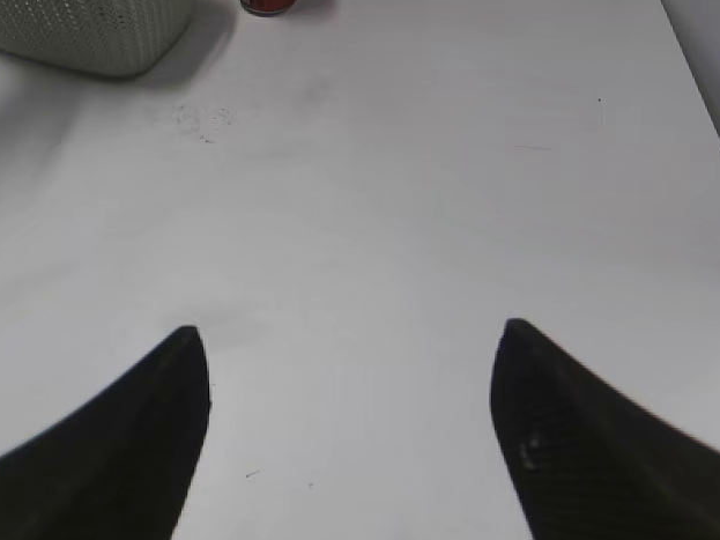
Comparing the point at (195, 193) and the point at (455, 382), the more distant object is the point at (195, 193).
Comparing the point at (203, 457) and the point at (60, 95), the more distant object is the point at (60, 95).
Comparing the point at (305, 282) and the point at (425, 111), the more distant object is the point at (425, 111).
